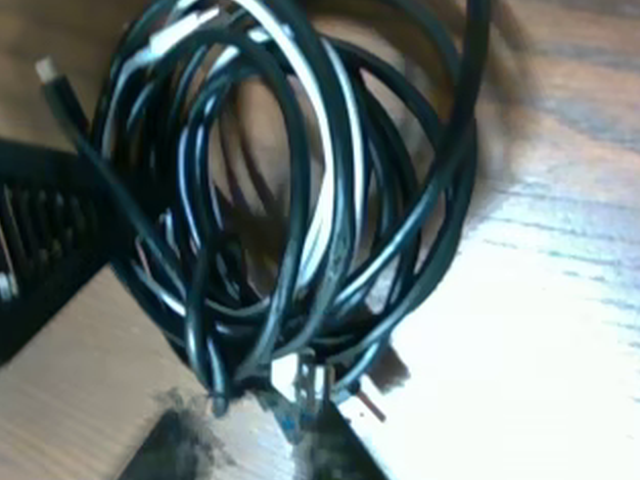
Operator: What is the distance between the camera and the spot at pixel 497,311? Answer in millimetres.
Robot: 191
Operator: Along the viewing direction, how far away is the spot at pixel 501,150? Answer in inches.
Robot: 7.0
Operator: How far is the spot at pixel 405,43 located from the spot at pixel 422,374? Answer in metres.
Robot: 0.097
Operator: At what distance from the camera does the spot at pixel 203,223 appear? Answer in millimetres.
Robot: 201
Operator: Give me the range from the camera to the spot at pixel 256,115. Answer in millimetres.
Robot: 205
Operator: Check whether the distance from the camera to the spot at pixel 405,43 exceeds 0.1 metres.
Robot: Yes
